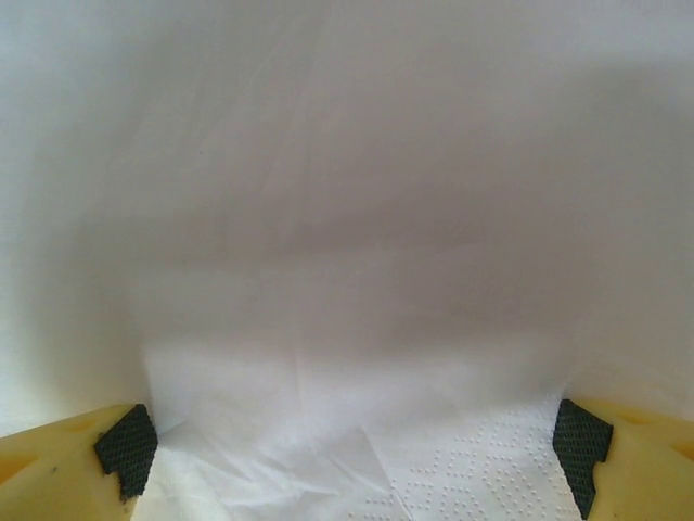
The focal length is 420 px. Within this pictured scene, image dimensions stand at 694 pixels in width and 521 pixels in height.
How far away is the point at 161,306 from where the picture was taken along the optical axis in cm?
8.7

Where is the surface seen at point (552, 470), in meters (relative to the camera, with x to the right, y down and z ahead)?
(0.044, 0.045, 0.090)

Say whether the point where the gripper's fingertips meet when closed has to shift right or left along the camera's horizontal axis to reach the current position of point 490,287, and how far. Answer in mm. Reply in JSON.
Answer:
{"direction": "right", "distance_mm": 27}

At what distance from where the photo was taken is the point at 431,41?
0.260 ft

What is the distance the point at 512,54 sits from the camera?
0.259 ft

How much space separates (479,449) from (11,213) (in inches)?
4.27

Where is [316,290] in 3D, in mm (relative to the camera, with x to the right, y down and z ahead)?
(-7, 6, 85)

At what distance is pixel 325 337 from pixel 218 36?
62mm

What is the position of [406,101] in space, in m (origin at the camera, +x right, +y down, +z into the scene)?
(0.011, -0.030, 0.081)

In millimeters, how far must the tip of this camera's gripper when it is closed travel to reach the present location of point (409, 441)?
12

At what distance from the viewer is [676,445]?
0.225ft

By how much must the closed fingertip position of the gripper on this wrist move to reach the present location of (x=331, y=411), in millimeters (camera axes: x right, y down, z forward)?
(-5, -4, -6)

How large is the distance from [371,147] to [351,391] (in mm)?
49

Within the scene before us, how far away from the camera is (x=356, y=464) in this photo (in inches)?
3.49

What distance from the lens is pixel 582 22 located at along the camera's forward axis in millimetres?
78

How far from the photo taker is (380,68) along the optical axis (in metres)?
0.080

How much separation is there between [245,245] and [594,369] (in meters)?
0.076

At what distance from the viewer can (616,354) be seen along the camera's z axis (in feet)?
0.286

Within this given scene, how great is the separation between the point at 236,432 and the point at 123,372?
0.091ft

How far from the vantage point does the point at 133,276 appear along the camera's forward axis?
0.285 ft

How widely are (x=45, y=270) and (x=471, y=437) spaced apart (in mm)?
95
